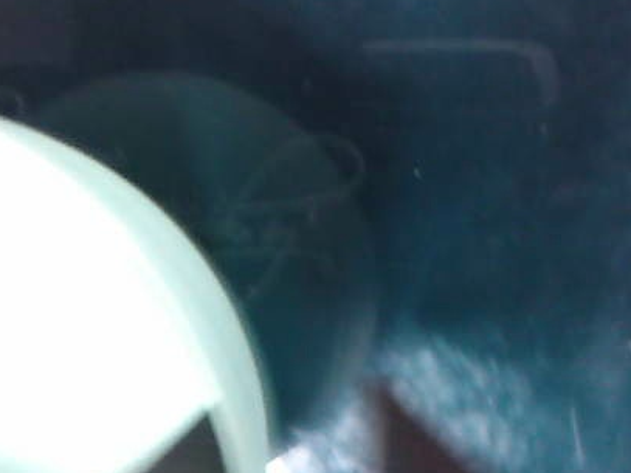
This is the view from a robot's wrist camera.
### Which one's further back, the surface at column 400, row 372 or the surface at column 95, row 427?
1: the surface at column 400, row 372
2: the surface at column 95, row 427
1

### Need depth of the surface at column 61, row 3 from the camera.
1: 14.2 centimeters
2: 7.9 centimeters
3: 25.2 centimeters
1

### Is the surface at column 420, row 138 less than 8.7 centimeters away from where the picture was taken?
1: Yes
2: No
2

